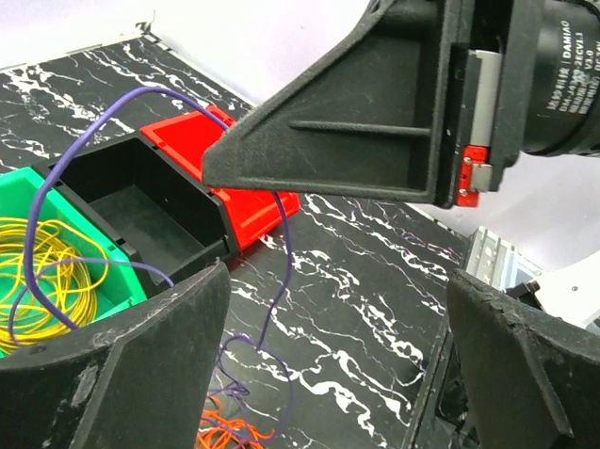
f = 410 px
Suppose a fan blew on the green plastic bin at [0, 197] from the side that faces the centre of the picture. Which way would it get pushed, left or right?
left
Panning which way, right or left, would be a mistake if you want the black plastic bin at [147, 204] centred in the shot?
right
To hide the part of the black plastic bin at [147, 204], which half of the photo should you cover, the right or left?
left
